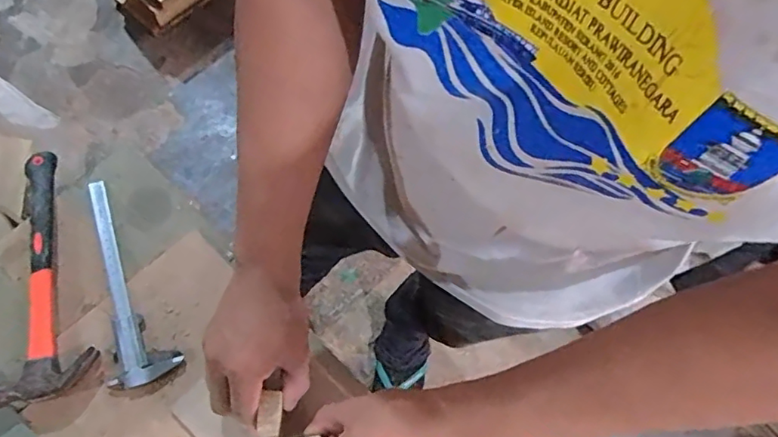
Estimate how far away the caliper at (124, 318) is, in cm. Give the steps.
Edge pixels: (101, 180), (122, 389)
True size ≈ 21.7 cm
Size in the image = sqrt((122 - 101)^2 + (389 - 180)^2) = 210 px
Focal length ≈ 540 px
Distance from the camera = focal length * true size / size in the image = 540 * 21.7 / 210 = 55.8 cm
